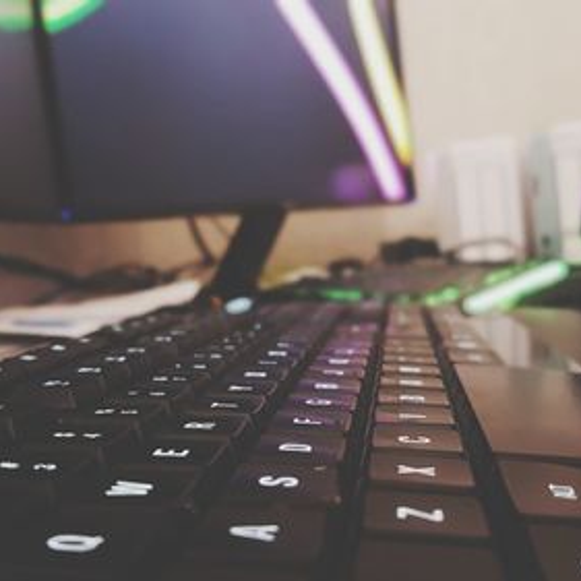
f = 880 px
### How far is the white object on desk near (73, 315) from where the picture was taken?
68.4 centimeters

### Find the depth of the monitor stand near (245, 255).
86.6 centimeters

